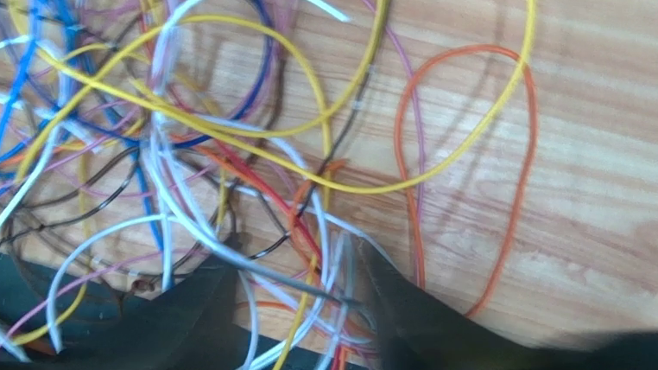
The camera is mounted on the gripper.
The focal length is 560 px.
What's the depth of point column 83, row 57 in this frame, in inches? Point column 83, row 57 is at a depth of 7.7in.
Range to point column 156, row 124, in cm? In camera coordinates, point column 156, row 124 has a depth of 19.1cm.
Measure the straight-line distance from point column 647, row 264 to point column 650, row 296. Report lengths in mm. The 3D distance between point column 647, row 264 and point column 650, row 296 comes to 11mm.
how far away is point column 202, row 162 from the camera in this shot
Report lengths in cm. Seen from the camera, point column 202, row 162 lies at a depth of 19.8cm.
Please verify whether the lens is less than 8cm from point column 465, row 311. No
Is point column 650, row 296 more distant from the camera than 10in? No
